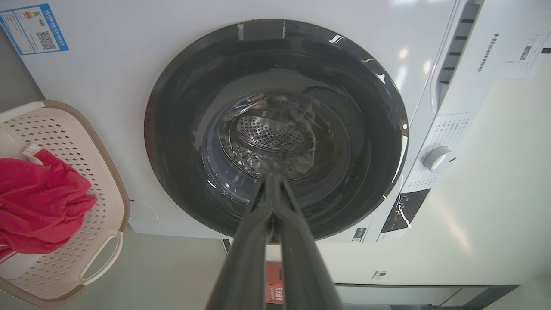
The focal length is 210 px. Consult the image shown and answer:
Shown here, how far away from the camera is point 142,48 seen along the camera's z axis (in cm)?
32.6

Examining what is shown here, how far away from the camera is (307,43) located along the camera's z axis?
0.29 metres

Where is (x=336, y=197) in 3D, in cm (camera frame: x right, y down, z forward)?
(14.2, 7.6, 48.4)

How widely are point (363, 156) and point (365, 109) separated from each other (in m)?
0.10

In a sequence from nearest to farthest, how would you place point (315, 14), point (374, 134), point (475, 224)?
point (315, 14) < point (374, 134) < point (475, 224)

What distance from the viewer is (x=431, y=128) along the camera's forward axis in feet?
1.37

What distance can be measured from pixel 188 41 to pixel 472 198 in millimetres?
829

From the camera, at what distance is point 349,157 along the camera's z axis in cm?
43.0

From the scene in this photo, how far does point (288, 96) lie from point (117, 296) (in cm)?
75.6

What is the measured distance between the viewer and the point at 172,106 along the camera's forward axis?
355mm

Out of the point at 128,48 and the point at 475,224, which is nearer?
the point at 128,48

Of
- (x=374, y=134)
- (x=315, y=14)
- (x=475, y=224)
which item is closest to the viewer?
(x=315, y=14)

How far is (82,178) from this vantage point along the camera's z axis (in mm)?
426

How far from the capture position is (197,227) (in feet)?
2.03

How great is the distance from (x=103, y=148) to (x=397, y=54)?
1.809 feet

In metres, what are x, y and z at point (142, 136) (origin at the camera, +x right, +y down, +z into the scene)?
(-0.272, -0.057, 0.432)

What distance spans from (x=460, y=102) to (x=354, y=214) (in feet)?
0.99

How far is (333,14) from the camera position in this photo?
0.29 meters

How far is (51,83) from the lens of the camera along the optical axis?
373 mm

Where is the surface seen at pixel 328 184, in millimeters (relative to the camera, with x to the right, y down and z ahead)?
(123, 45, 483)

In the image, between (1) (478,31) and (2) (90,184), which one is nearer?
(1) (478,31)

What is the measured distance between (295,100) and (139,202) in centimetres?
49.6

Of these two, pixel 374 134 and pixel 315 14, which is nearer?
pixel 315 14
